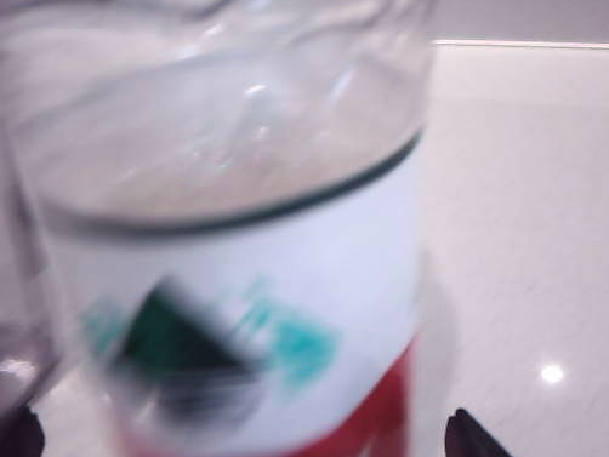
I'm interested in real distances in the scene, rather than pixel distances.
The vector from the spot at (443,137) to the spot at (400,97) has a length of 0.08 metres.
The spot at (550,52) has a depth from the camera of 0.50 metres.
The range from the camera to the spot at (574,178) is 0.32 metres.
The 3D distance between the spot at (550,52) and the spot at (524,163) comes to 0.22 metres.
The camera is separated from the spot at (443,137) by 0.38 metres.
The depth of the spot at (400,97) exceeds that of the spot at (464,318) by 0.21 metres.
